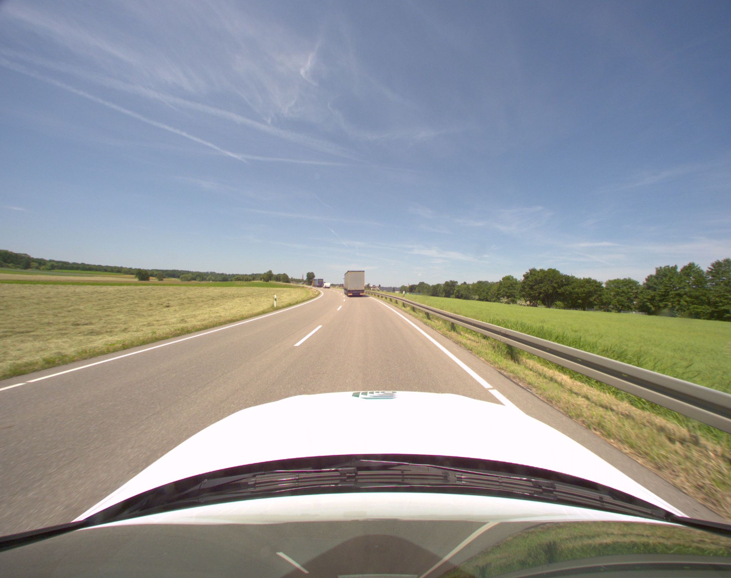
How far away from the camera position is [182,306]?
30294 mm

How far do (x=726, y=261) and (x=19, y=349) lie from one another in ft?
381

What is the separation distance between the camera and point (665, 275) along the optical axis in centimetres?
7915

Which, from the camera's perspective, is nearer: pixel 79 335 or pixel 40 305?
pixel 79 335

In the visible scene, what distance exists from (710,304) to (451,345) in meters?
103

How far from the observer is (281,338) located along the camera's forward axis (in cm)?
844

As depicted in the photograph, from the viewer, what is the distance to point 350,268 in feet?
132

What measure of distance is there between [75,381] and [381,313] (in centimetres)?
1304

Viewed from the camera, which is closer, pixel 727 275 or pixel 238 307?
pixel 238 307

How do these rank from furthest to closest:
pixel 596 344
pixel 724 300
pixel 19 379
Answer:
pixel 724 300 > pixel 596 344 > pixel 19 379

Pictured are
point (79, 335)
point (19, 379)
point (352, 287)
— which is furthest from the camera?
point (352, 287)

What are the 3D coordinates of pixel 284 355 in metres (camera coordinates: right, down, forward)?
(-1.97, 1.54, 6.25)

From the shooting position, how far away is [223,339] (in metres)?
8.64

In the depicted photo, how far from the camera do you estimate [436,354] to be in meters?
6.23

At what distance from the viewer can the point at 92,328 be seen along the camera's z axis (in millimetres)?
15401

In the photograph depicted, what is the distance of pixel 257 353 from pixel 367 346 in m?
2.66

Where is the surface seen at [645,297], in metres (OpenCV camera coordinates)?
(79.12, 2.82, 78.68)

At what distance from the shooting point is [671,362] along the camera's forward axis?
32.3 ft

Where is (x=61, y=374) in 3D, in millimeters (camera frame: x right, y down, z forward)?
(-5713, 1579, 5046)

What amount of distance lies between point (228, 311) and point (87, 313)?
9912mm

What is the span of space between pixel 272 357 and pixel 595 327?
75.9ft

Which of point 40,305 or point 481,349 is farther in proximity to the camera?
point 40,305

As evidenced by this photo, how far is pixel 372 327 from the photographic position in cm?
1053
